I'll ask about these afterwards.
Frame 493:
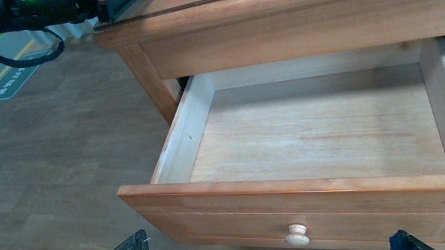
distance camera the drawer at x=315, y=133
42.1 centimetres.
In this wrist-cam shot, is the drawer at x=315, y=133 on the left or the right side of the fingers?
Right.
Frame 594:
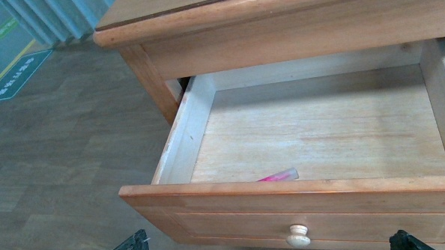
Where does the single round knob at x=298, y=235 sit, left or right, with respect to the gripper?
Right.
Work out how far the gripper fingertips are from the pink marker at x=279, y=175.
29.3 centimetres.
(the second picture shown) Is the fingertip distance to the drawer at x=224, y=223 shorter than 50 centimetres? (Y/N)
Y.
